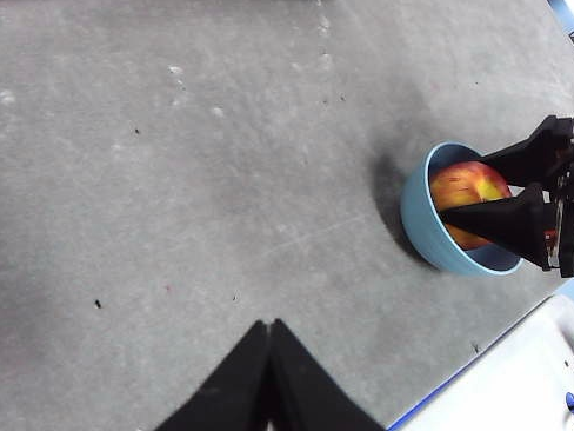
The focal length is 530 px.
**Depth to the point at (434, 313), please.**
It's about 0.458 meters away.

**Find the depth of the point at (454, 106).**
It's about 0.619 meters away.

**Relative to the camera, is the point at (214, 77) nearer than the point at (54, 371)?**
No.

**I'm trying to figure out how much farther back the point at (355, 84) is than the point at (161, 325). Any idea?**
Depth difference is 0.208 meters.

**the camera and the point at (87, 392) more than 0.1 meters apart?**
Yes.

